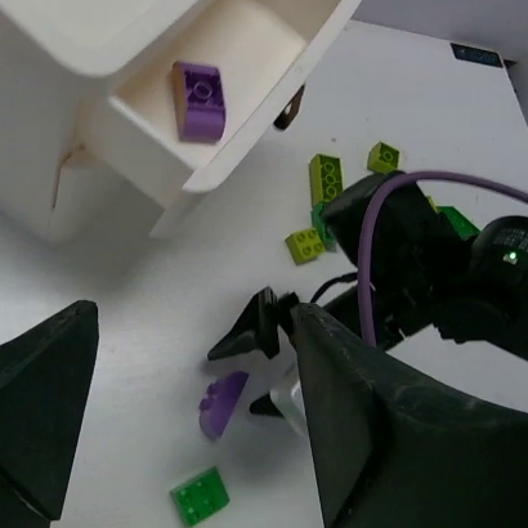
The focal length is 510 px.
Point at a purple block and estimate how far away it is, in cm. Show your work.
Location: (218, 405)
Opposite edges: (203, 433), (234, 372)
Span in pixels = √((234 − 203)² + (433 − 372)²) = 68 px
True span ≈ 6.1 cm
Depth = focal length × true span ÷ span in pixels = 510 × 6.1 ÷ 68 = 45.8 cm
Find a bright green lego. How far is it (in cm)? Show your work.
Location: (201, 496)
Opposite edges: (178, 510), (223, 485)
Span in pixels = √((223 − 178)² + (510 − 485)²) = 51 px
True span ≈ 4.4 cm
Depth = focal length × true span ÷ span in pixels = 510 × 4.4 ÷ 51 = 44.0 cm
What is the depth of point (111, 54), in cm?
27.2
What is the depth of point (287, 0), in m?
0.439
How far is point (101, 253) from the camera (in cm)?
49.6
